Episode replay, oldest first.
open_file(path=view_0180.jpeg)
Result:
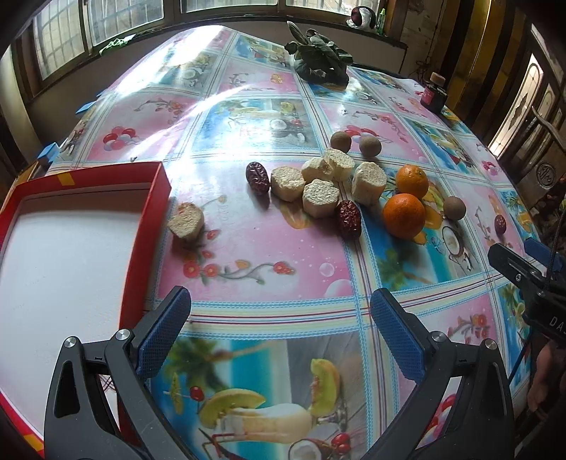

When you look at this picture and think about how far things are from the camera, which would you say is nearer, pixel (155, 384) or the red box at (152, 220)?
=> Looks like pixel (155, 384).
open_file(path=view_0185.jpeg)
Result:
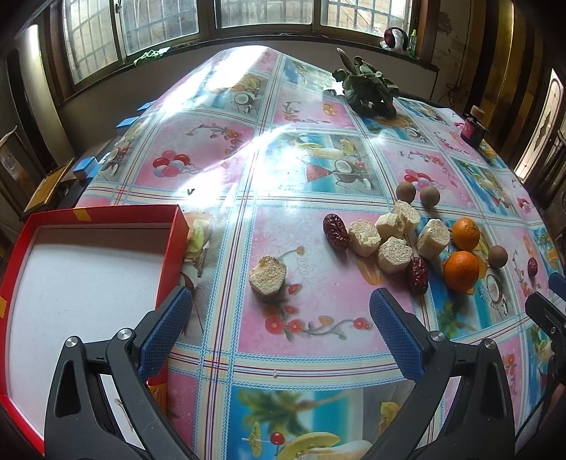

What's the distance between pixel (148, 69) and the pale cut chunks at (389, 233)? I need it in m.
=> Around 1.460 m.
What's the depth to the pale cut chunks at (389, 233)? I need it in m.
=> It's 0.158 m away.
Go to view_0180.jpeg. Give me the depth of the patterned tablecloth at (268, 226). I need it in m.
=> Depth: 0.154 m.
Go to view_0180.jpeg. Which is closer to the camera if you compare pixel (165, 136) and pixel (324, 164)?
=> Going with pixel (324, 164).
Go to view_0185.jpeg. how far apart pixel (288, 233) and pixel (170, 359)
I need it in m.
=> Close to 0.133 m.
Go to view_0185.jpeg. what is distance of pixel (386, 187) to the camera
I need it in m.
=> Depth: 0.212 m.
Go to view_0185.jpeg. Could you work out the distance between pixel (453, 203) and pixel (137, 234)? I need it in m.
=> I'd say 0.341 m.
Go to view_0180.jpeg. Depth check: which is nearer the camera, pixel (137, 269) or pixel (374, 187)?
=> Pixel (137, 269), by the look of it.
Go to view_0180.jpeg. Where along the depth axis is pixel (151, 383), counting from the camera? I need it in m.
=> The depth is 0.089 m.
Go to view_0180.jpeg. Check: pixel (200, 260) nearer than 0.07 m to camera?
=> no
